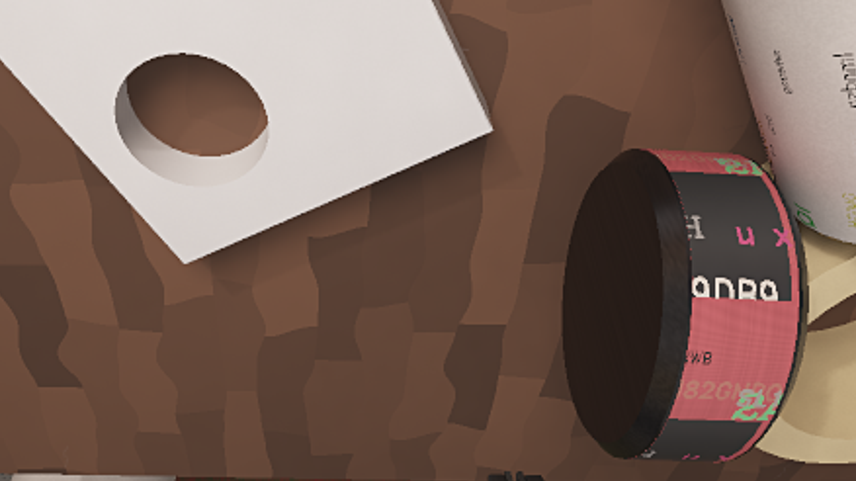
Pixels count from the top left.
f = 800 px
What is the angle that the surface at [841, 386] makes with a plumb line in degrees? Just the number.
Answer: 0
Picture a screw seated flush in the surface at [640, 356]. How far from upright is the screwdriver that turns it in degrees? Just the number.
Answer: 90
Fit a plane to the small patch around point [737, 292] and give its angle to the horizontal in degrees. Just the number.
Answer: 49
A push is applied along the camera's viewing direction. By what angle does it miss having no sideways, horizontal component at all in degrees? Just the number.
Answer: 39
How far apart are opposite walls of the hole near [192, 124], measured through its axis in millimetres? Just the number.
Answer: 40
